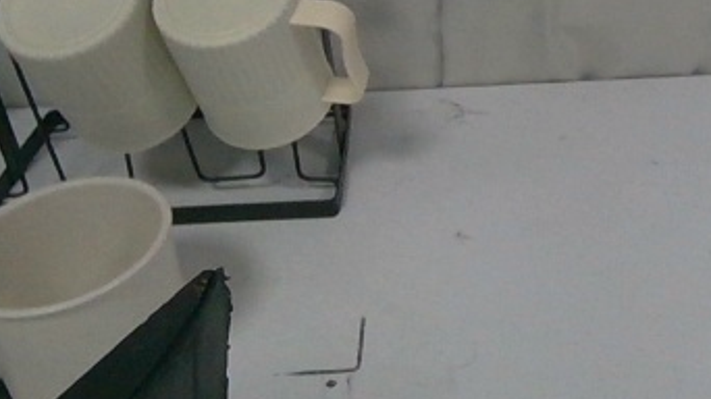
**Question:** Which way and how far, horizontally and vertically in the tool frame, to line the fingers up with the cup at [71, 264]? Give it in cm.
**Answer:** 21.4 cm left, 22.4 cm down.

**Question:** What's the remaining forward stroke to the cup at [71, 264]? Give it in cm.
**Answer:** Around 24.8 cm.

